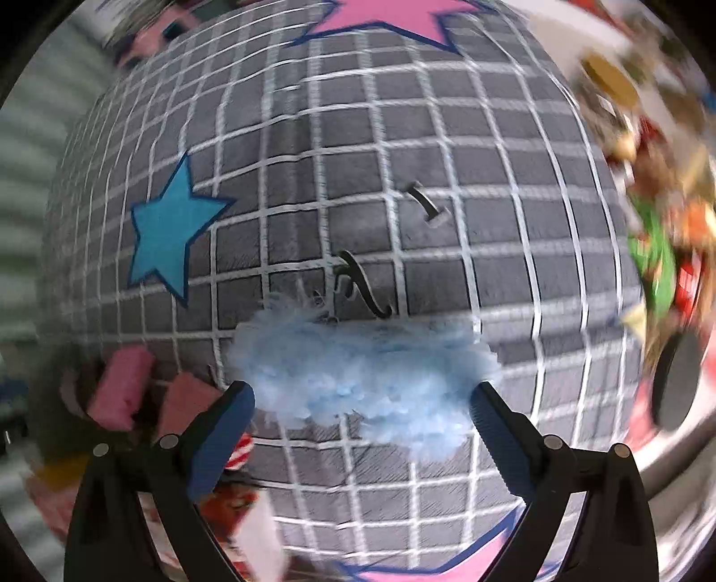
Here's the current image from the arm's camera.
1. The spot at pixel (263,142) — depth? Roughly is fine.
19 centimetres from the camera.
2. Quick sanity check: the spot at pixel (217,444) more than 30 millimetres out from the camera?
Yes
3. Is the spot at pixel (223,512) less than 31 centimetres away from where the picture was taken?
Yes
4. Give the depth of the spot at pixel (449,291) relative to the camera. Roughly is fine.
Roughly 17 centimetres.
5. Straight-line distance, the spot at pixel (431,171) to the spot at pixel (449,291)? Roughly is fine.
Somewhere around 8 centimetres.
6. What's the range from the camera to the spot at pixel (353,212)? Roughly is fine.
18 centimetres or so.
